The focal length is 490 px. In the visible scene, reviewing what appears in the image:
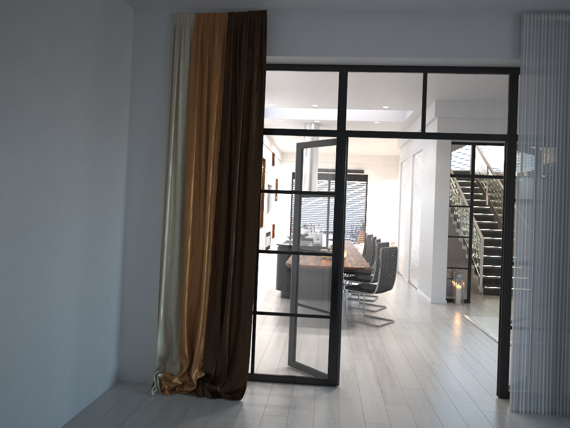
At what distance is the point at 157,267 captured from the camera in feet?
13.3

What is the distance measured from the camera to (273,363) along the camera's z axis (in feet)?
13.7

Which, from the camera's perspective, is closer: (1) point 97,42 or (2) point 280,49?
(1) point 97,42

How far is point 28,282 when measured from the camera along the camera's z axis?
2.79 meters

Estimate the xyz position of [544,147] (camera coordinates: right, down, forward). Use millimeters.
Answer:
(1992, -407, 3786)

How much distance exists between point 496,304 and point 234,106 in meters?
6.34

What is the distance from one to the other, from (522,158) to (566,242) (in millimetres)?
714

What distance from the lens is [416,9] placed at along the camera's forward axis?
152 inches

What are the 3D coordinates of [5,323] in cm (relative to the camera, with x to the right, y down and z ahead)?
(-148, 65, 260)

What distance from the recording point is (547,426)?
351cm

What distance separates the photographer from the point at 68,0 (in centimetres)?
310

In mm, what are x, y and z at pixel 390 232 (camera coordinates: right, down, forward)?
(3521, 1054, 16470)

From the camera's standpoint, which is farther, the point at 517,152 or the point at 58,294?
the point at 517,152

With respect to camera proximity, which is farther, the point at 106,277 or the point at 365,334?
the point at 365,334

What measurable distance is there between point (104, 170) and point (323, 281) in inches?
77.0

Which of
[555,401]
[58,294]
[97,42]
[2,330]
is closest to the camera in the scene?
[2,330]

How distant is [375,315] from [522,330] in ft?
11.0

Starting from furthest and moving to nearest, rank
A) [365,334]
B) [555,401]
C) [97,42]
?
[365,334], [555,401], [97,42]

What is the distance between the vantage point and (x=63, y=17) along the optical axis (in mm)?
3053

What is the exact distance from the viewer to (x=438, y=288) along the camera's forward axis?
26.7 feet

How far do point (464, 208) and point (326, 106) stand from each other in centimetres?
502

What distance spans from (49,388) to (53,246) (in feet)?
2.88

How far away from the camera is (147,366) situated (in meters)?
4.05
